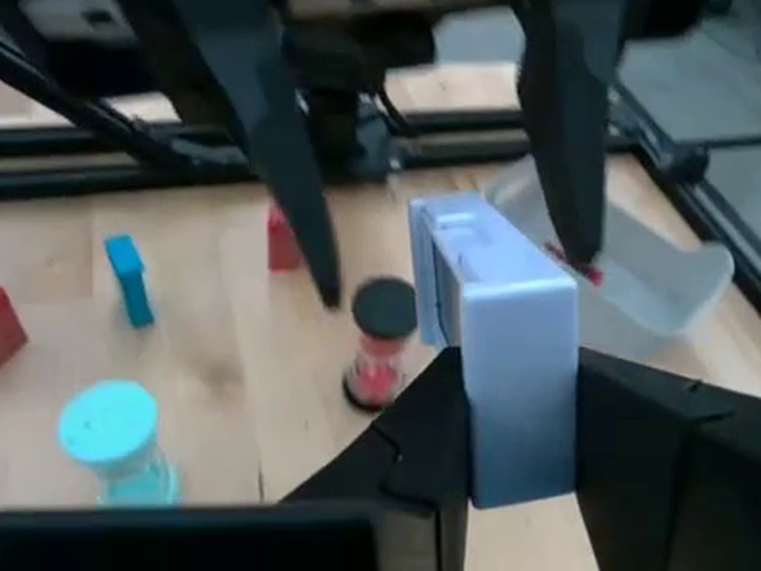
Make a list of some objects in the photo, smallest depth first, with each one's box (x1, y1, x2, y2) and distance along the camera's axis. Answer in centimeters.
red hourglass: [343, 278, 416, 412], 38.6 cm
blue rectangular block: [105, 236, 153, 328], 41.0 cm
white plastic tray: [483, 157, 734, 360], 59.4 cm

